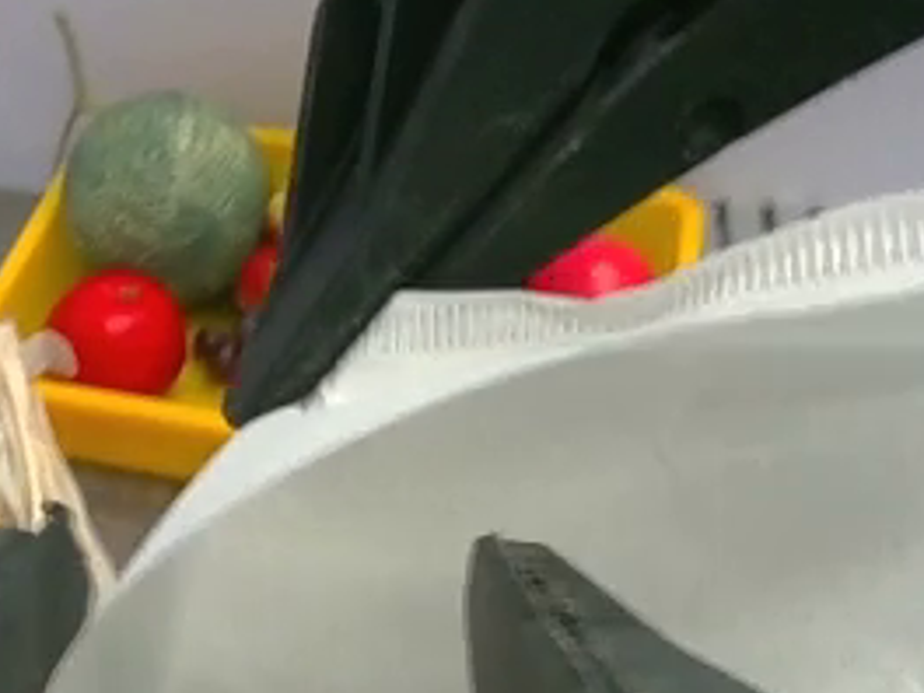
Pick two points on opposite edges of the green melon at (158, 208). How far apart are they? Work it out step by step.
Real size ≈ 9.8 cm
Edges: (133, 268), (203, 104)
Size in pixels = √((203 - 133)² + (268 - 104)²) = 178 px
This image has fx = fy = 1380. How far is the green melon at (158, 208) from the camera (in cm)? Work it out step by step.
Depth = focal length × real size / size in pixels = 1380 × 9.8 / 178 = 76.0 cm
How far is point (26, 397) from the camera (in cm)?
60.4
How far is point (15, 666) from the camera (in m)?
0.132
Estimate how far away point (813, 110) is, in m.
0.838
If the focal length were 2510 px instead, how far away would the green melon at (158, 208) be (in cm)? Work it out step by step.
Depth = focal length × real size / size in pixels = 2510 × 9.8 / 178 = 138.2 cm
